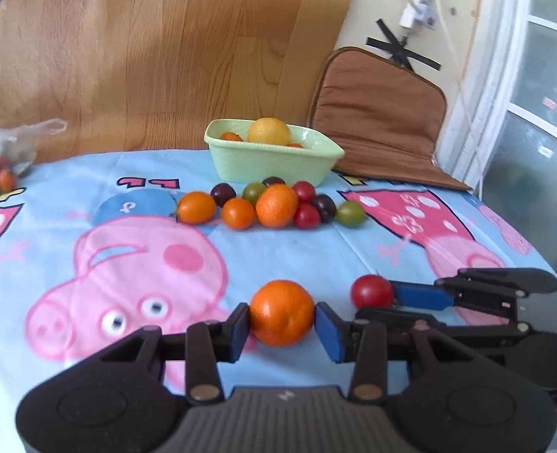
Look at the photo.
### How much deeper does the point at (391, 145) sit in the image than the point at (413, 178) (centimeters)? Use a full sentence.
Along the optical axis, the point at (391, 145) is offset behind the point at (413, 178) by 13.4 cm.

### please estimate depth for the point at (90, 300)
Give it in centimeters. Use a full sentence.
Seen from the camera, the point at (90, 300) lies at a depth of 14.9 cm.

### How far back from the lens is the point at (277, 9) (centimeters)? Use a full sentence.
Seen from the camera, the point at (277, 9) lies at a depth of 34.1 cm.

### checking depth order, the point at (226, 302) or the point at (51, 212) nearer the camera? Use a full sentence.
Of the two, the point at (226, 302) and the point at (51, 212), the one nearest the camera is the point at (226, 302).

